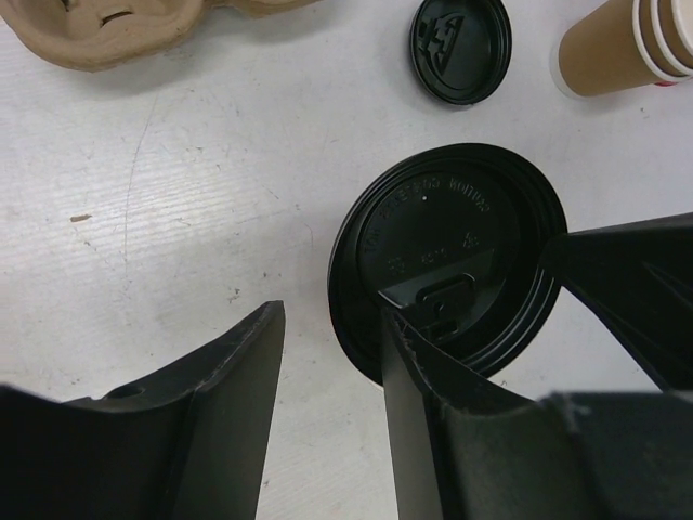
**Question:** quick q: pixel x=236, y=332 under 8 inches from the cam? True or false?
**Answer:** True.

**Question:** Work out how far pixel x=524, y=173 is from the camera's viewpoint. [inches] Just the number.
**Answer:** 5.8

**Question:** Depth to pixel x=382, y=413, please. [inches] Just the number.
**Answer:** 14.3

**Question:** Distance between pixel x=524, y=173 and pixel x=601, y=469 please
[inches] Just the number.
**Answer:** 5.2

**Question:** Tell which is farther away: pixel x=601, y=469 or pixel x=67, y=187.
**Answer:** pixel x=67, y=187

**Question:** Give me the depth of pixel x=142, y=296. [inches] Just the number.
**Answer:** 11.6

